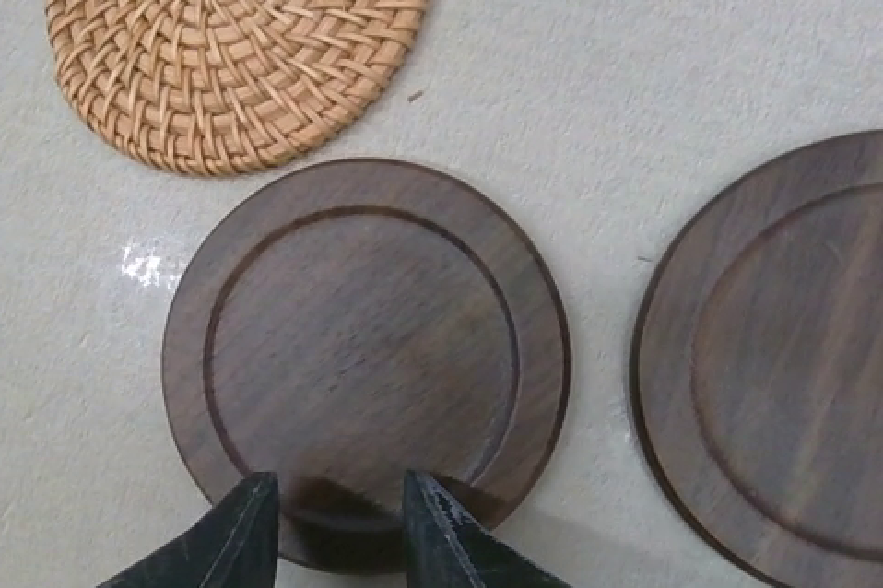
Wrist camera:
Left/right offset of the woven coaster @ (x=209, y=59) with respect to the end effector, in meters? No need to be exact. Answer in a sentence.
The TCP must translate sideways to align with the woven coaster @ (x=209, y=59), by 0.03 meters to the left.
In gripper-forward terms, how far away is the dark brown coaster @ (x=369, y=330) from the tips, in meters? No need to be exact. Answer in a sentence.
In the pointing direction, the distance still to close between the jaws and the dark brown coaster @ (x=369, y=330) is 0.03 meters.
Looking down the gripper's axis, how far ahead of the tips is the woven coaster @ (x=209, y=59), in meters? No need to be exact. Answer in a sentence.
Projected onto the approach axis, the distance from the fingertips to the woven coaster @ (x=209, y=59) comes to 0.09 meters.
